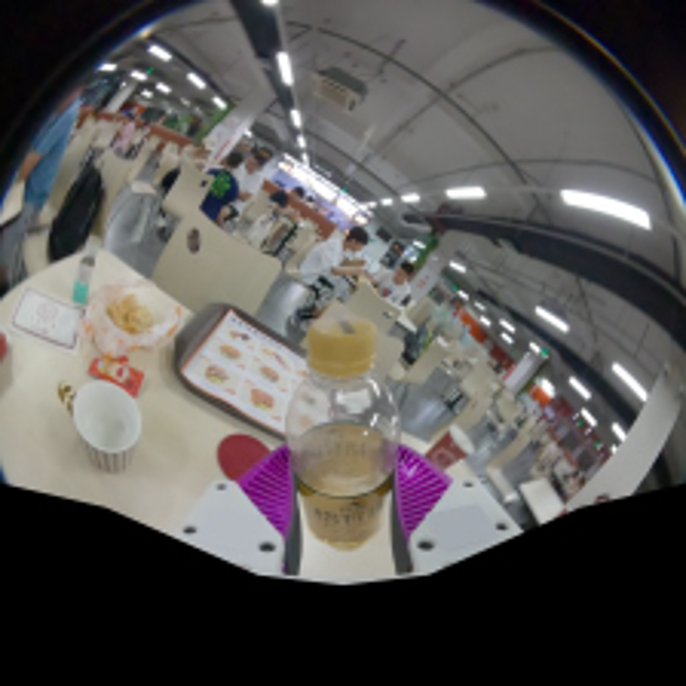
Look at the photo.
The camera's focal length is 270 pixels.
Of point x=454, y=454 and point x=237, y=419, point x=237, y=419 is lower.
